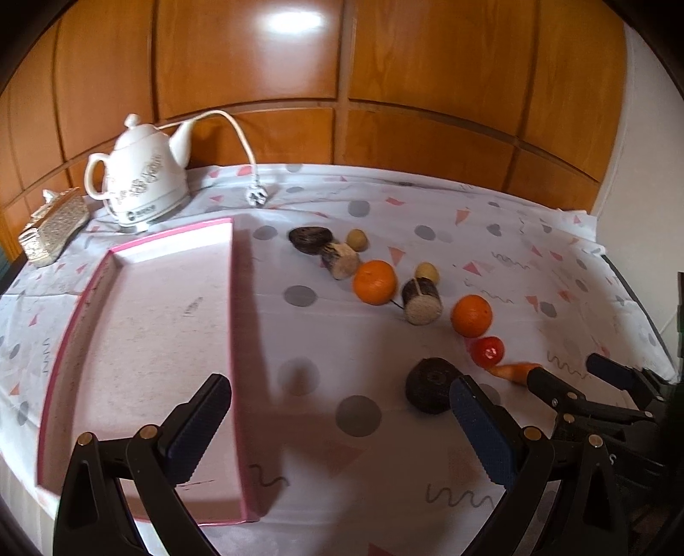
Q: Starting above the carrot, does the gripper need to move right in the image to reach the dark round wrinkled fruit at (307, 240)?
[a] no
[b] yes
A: a
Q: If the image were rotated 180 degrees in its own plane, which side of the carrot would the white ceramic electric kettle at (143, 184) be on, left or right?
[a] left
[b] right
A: b
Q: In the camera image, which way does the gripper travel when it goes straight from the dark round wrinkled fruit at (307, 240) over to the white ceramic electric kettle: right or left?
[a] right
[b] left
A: b
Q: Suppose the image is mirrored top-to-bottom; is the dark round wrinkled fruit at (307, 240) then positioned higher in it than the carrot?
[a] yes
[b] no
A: b
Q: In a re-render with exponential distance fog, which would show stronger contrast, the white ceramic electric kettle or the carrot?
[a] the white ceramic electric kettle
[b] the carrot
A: b
